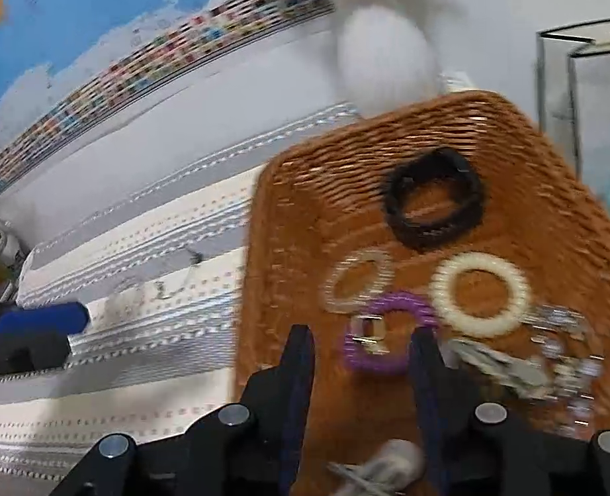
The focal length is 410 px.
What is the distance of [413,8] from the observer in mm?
387

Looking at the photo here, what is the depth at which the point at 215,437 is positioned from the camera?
0.074 m

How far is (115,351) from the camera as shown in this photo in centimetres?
34.9

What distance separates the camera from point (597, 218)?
0.511 feet

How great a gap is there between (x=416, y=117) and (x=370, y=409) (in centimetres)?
20.7

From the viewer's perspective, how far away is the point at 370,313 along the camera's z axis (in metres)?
0.226

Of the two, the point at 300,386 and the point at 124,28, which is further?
the point at 124,28

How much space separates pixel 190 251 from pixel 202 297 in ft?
0.250

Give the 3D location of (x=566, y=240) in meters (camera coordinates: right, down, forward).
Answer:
(0.133, -0.003, 0.177)

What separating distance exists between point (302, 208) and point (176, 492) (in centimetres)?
26.3

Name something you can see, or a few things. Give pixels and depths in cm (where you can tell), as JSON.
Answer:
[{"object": "clear beaded ring", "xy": [357, 280]}, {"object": "grey metal hair clip", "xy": [374, 479], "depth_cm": 16.4}, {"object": "purple spiral band", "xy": [390, 336]}, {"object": "cream coiled band", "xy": [479, 293]}, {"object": "black chunky bracelet", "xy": [433, 207]}]

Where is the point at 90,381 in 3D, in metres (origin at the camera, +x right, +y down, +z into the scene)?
(-0.209, 0.127, 0.337)

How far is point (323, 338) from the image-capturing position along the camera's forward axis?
237 millimetres

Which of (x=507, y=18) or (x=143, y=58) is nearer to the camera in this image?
(x=507, y=18)

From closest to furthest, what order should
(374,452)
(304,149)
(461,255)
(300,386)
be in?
1. (300,386)
2. (374,452)
3. (461,255)
4. (304,149)

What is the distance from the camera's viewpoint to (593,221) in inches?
6.12

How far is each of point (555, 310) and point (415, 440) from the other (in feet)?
0.314

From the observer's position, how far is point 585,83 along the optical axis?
12.41 inches
